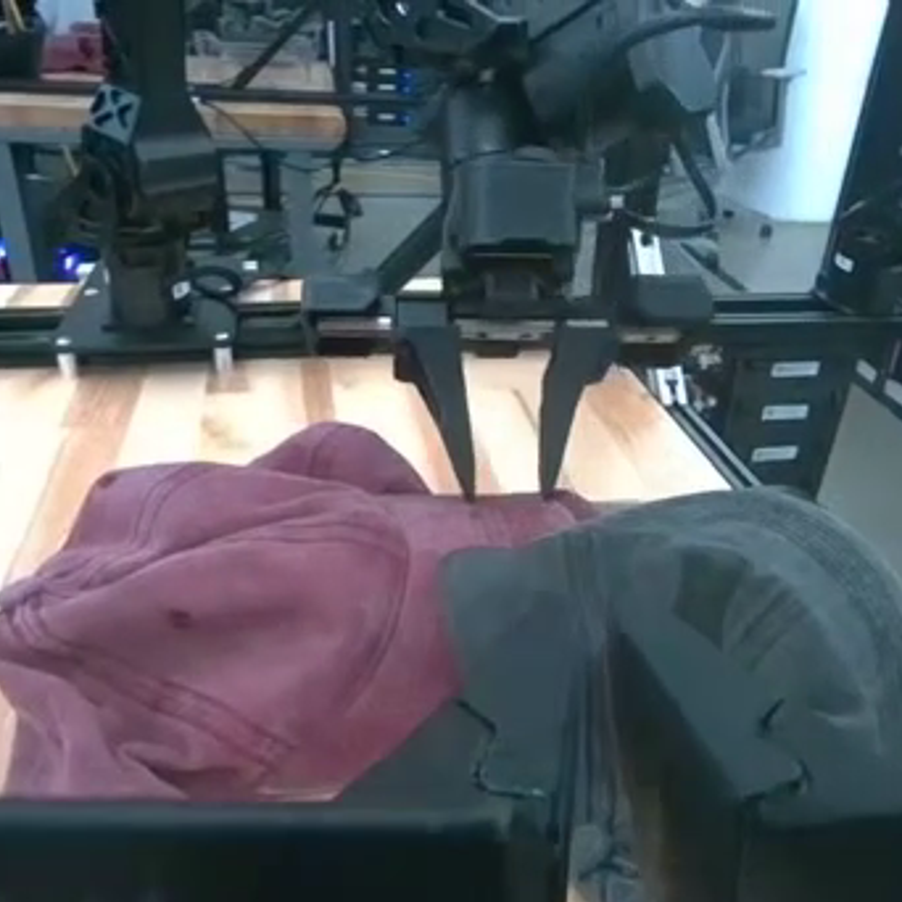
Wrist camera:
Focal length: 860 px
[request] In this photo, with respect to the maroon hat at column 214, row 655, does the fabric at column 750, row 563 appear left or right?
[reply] right
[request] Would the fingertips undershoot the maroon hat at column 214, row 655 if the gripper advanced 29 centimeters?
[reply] no
